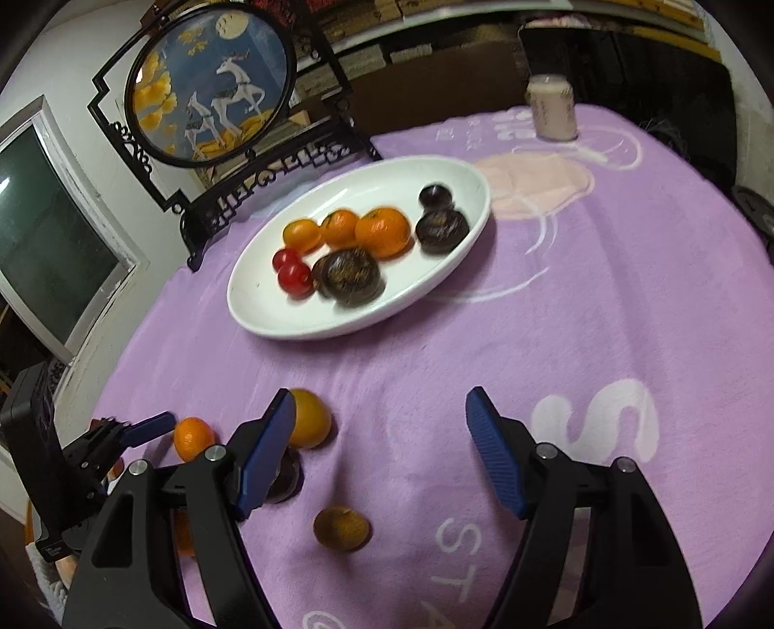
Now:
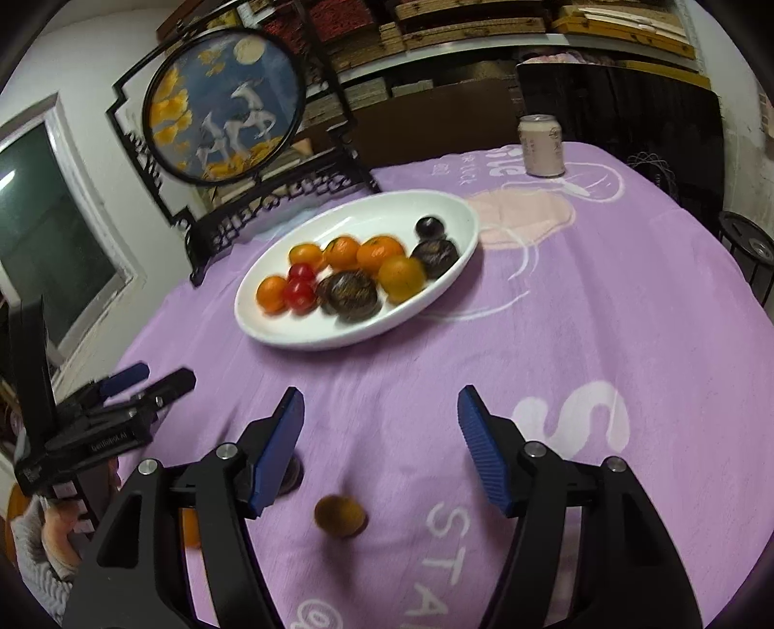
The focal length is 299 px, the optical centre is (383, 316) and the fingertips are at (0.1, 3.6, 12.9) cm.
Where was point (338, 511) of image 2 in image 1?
[340, 524]
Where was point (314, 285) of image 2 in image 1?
[310, 266]
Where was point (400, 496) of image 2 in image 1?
[406, 507]
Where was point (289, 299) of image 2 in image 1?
[284, 283]
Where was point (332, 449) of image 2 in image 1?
[332, 453]
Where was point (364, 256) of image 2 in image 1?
[362, 232]
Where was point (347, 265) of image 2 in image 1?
[344, 242]
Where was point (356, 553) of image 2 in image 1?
[360, 568]
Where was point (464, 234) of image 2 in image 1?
[474, 204]
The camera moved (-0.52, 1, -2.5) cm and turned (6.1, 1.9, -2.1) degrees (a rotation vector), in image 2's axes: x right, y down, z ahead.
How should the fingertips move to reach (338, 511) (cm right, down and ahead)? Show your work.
Match in image 1: (340, 524)
Lens distortion: too large to triangulate
Depth: about 12.3 cm
Right of the camera: about -2.2 cm
Down from the camera: about 9.6 cm
Offset = (right, down, depth) - fingertips = (-2.2, 9.6, 12.3) - (0.1, 3.6, 12.9) = (-2.3, 6.0, -0.6) cm
Between the fingers? no
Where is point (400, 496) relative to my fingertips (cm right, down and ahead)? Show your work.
Match in image 1: (406, 507)
Lens distortion: too large to triangulate
Depth: about 13.7 cm
Right of the camera: about 0.9 cm
Down from the camera: about 9.5 cm
Offset = (right, down, depth) - fingertips = (0.9, 9.5, 13.7) - (0.1, 3.6, 12.9) = (0.8, 5.9, 0.8) cm
Between the fingers? no
